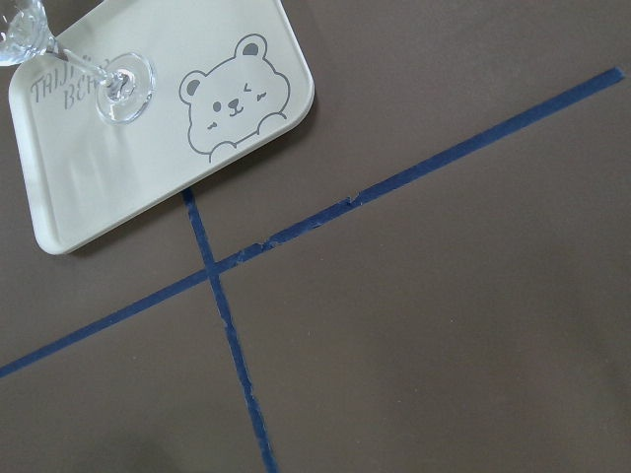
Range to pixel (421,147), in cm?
33.0

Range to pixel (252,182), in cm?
37.7

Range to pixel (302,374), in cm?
34.0

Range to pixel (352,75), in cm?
35.7

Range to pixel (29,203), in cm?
47.0

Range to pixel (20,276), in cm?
46.1

